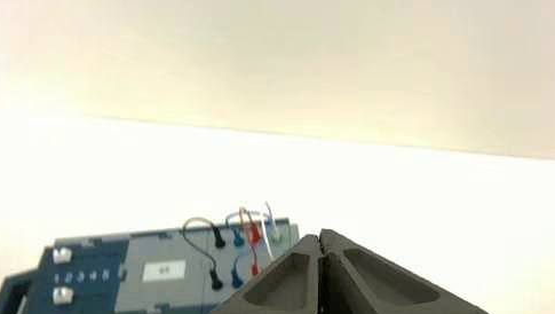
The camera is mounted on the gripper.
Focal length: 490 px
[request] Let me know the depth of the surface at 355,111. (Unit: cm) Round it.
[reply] Maybe 77 centimetres.
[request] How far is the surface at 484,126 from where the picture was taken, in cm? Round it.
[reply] About 72 centimetres from the camera.
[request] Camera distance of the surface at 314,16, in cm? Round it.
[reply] About 67 centimetres from the camera.
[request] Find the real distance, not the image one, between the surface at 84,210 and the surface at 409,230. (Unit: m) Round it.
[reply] Around 0.49 metres.
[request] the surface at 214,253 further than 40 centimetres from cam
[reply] yes
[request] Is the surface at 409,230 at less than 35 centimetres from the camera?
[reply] no
